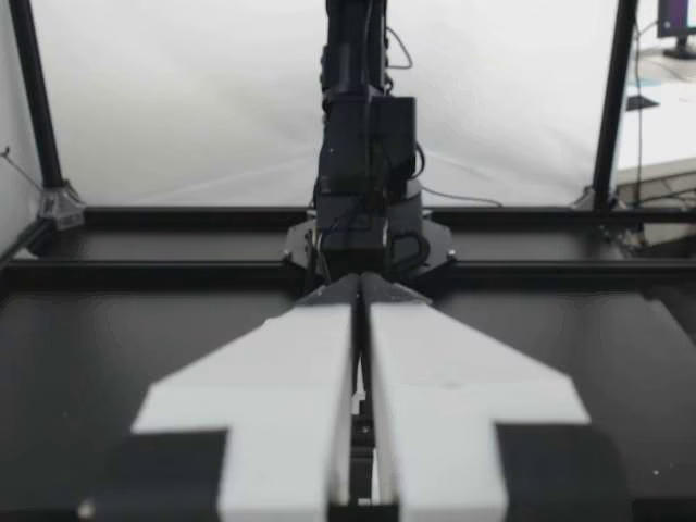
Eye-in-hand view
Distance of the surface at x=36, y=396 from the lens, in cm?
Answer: 60.0 cm
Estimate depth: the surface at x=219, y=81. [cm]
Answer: 94.1 cm
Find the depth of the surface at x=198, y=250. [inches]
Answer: 33.8 in
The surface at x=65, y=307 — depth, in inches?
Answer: 29.1 in
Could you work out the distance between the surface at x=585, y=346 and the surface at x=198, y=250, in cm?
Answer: 47.1 cm
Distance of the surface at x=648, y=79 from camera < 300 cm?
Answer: yes
